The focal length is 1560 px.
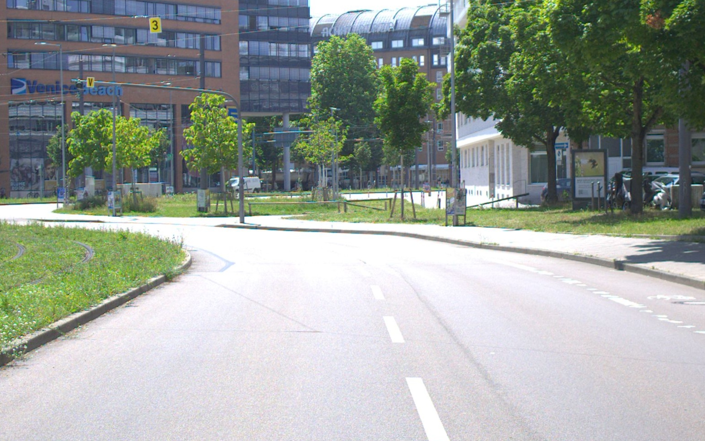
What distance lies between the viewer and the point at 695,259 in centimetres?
3061

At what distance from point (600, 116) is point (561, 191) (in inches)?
697

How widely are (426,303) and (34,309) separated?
597cm

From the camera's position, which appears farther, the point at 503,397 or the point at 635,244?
the point at 635,244

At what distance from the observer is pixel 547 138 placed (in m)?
72.5

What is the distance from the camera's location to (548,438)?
9738 millimetres

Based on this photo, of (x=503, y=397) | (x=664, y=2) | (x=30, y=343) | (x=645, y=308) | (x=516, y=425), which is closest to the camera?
(x=516, y=425)

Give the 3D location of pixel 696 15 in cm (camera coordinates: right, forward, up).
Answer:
(627, 2851, 371)

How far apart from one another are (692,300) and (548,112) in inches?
1551

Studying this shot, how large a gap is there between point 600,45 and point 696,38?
2513 millimetres

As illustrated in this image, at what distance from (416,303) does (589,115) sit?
3371 centimetres

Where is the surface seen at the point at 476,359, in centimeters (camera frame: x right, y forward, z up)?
(114, 1437, -126)

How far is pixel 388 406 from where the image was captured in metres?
11.1

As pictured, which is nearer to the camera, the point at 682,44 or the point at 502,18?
the point at 682,44

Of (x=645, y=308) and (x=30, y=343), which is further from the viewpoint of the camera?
(x=645, y=308)

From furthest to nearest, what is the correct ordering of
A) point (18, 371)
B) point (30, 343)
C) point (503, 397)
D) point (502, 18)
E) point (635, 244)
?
point (502, 18) → point (635, 244) → point (30, 343) → point (18, 371) → point (503, 397)

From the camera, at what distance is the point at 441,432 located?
10.0 metres

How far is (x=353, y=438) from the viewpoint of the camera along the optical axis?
9709 millimetres

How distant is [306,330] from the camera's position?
17.0 m

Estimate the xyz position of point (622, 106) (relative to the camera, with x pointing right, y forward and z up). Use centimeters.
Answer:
(926, 5373, 390)

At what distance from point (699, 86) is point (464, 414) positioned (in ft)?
88.9

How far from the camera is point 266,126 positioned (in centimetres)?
7704

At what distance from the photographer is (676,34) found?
33.1 metres
